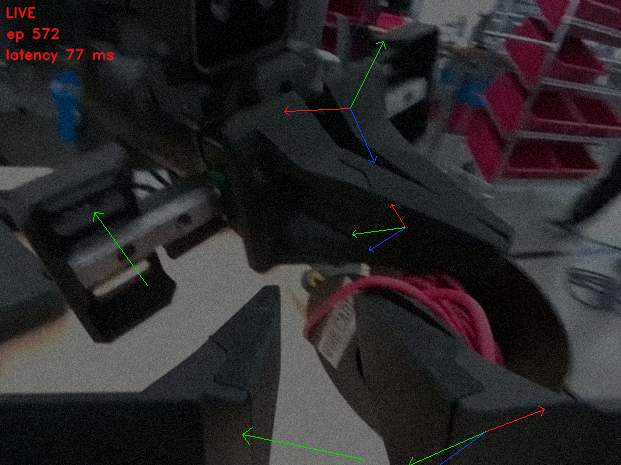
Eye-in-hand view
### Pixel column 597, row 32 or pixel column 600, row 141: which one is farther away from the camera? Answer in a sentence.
The farther one is pixel column 600, row 141.

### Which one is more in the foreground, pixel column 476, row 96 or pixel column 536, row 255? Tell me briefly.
Looks like pixel column 536, row 255.

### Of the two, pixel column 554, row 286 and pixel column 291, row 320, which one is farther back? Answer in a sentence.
Pixel column 554, row 286 sits farther back.

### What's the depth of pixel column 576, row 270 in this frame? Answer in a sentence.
The depth is 8.2 ft.

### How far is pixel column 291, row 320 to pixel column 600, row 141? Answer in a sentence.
They're about 11.8 ft apart.

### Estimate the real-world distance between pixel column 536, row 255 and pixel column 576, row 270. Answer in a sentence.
It's about 0.7 ft.

